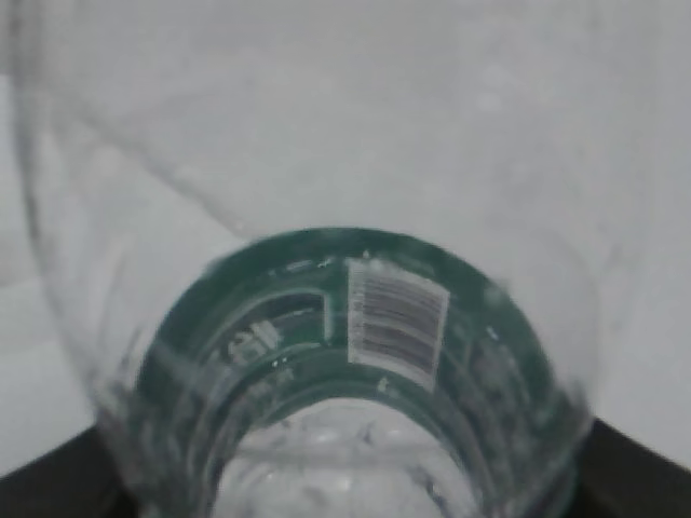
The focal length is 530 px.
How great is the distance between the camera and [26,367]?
346 millimetres

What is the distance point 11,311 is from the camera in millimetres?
355

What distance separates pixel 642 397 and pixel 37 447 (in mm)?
382

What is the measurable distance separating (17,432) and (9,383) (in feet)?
0.13

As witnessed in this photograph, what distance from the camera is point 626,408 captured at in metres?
0.37

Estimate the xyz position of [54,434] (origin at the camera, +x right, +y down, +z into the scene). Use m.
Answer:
(-0.170, 0.113, 0.310)

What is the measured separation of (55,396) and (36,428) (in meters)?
0.03

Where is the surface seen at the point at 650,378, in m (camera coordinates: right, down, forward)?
(0.203, 0.093, 0.359)

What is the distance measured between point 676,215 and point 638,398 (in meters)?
0.13

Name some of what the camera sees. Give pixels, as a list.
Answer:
- dark green label band (357,324)

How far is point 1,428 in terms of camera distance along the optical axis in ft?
1.00

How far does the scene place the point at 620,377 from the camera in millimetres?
370

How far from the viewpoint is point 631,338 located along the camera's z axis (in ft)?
1.18

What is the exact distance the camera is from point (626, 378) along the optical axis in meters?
0.37

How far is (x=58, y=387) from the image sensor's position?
0.34 metres
